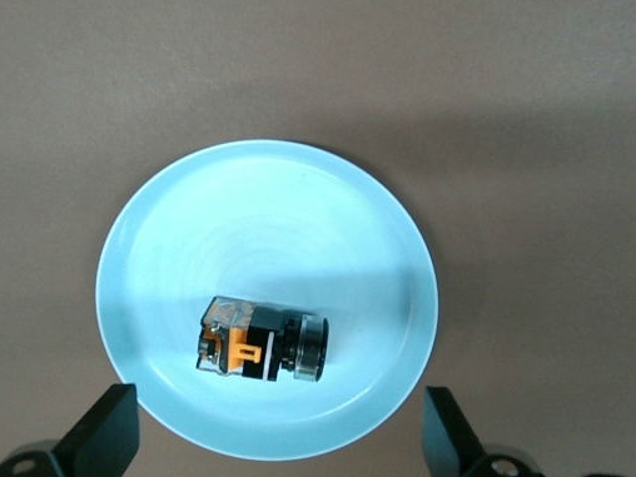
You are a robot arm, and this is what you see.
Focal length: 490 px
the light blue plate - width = 0.186 metres
